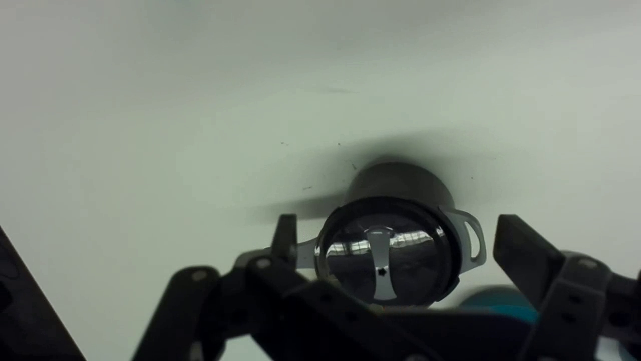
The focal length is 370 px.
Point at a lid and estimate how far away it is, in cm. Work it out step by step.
Position in the image: (386, 242)
Endpoints: (317, 251), (454, 251)
Apparent size = 454 - 317 = 137 px
Physical size ≈ 11.1 cm
Depth = focal length × physical size / apparent size = 370 × 11.1 / 137 = 30.0 cm
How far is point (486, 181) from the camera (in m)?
0.348
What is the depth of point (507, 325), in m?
0.092
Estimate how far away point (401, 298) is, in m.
0.309
